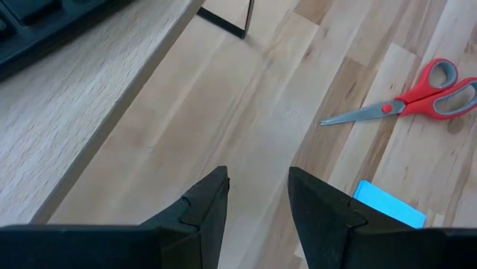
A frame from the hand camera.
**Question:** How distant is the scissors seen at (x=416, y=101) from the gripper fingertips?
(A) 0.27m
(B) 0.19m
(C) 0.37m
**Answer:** A

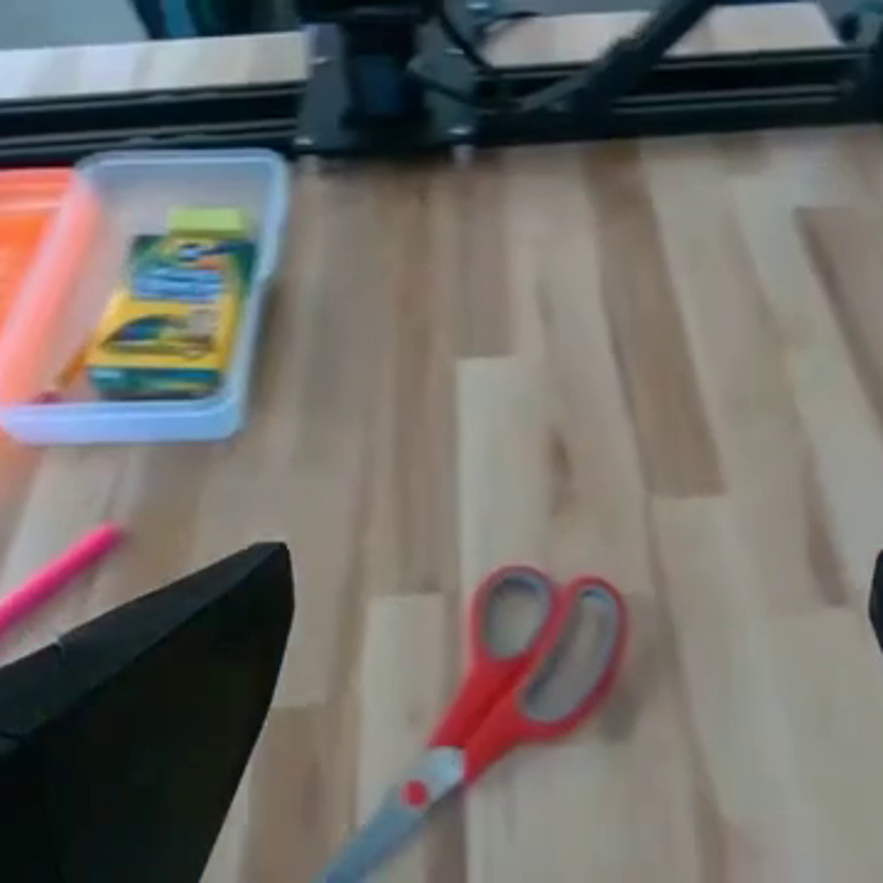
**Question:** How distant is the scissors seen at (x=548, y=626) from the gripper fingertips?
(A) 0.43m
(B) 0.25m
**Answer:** B

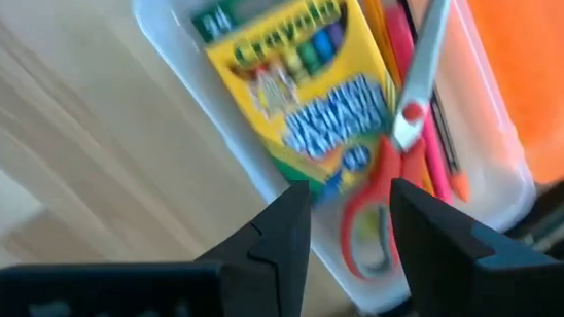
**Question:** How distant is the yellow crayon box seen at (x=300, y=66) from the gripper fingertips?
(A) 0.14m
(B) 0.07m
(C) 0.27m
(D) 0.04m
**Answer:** B

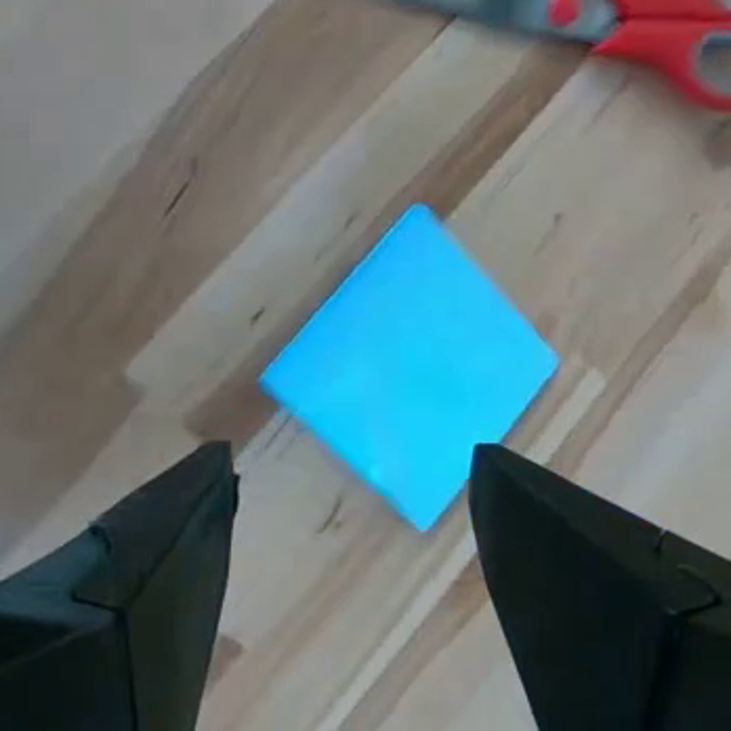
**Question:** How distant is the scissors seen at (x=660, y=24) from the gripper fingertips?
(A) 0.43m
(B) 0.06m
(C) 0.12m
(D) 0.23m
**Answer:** D

